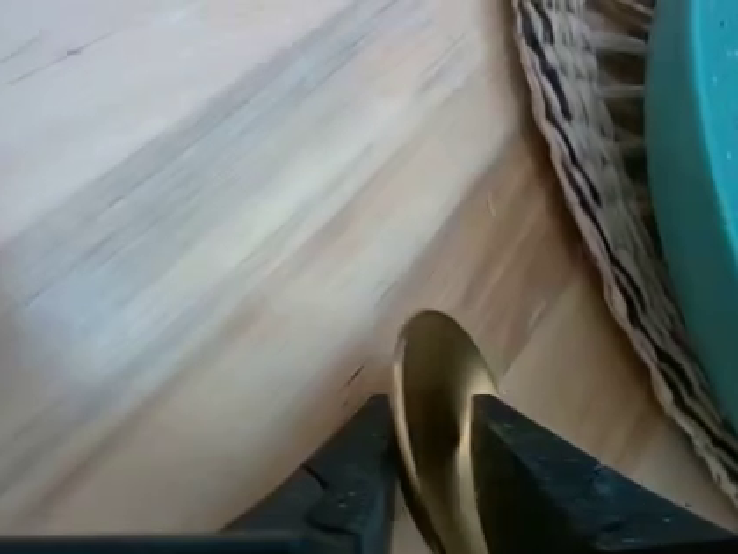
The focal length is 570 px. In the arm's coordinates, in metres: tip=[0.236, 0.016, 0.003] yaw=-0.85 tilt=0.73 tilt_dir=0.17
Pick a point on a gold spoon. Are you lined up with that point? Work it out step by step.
Gold spoon: pixel (441, 447)
Where the gripper would land if it went straight down: (411, 425)
Offset right in the picture ≈ -0.005 m (as if seen from straight overhead; perspective puts the point's pixel right of the landing spot)
Offset up in the picture ≈ -0.005 m
Picture right, in the arm's axes = (cos(yaw), sin(yaw)) = (cos(-0.85), sin(-0.85)) = (0.660, -0.751)
Picture up, in the arm's axes = (-sin(yaw), cos(yaw)) = (0.751, 0.660)
Move = offset right × picture right + offset up × picture up = -0.005 × (0.660, -0.751) + (-0.005) × (0.751, 0.660) = (-0.007, 0.000) m
Target = tip + move = (0.236, 0.016) + (-0.007, 0.000) = (0.229, 0.016) m
Length of the move = √((-0.007)² + 0.000²) = 0.007 m
Lined up (within 0.02 m)? 0.007 < 0.02, so yes
